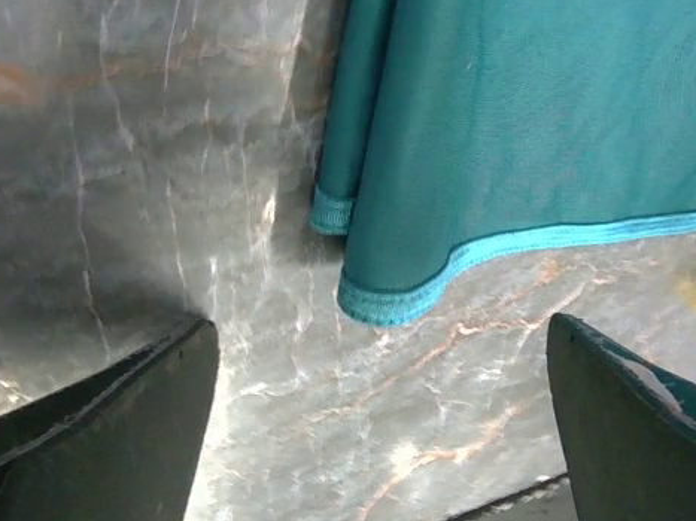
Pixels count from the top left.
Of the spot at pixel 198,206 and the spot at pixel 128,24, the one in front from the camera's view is the spot at pixel 128,24.
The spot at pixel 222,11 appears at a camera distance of one hundred sixteen millimetres.
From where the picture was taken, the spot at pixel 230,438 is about one hundred eighty millimetres away.
